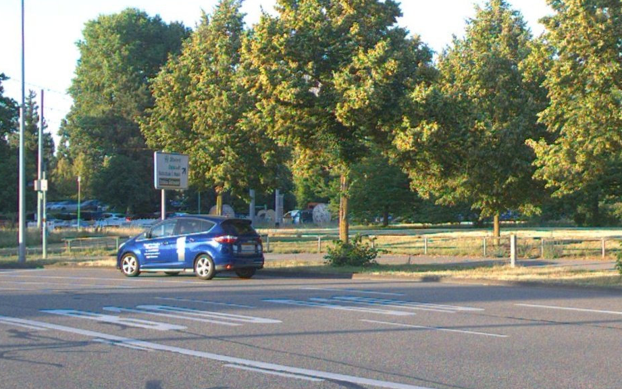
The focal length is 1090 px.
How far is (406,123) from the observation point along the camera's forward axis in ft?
103

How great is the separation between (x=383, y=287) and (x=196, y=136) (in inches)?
918

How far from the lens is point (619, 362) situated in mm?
11719

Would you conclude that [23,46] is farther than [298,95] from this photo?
Yes

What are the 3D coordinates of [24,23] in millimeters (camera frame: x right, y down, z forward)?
(-9488, -5414, 37448)

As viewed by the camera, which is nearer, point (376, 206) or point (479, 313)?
point (479, 313)

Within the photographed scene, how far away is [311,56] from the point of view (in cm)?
3139

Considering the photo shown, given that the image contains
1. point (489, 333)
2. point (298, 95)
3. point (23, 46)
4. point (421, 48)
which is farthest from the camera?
point (23, 46)

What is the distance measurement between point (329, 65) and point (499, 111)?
7.64 metres

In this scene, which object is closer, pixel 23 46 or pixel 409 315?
pixel 409 315

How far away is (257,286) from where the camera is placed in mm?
25269

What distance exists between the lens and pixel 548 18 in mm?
24702

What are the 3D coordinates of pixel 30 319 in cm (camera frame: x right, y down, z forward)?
(-415, 178, 1671)

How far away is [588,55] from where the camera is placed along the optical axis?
80.0ft

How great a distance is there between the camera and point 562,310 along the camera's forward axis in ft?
61.0

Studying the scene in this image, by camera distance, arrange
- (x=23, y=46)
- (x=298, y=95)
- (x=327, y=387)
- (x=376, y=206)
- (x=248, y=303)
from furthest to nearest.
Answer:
(x=376, y=206), (x=23, y=46), (x=298, y=95), (x=248, y=303), (x=327, y=387)

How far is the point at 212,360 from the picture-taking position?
38.7 feet

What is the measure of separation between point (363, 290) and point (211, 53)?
73.9ft

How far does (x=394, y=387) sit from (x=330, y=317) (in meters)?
7.21

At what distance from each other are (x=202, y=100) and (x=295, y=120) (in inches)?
544

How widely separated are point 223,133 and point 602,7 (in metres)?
21.8

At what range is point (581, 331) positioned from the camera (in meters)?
15.0

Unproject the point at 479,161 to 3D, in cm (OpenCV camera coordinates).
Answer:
(582, -108, 3736)
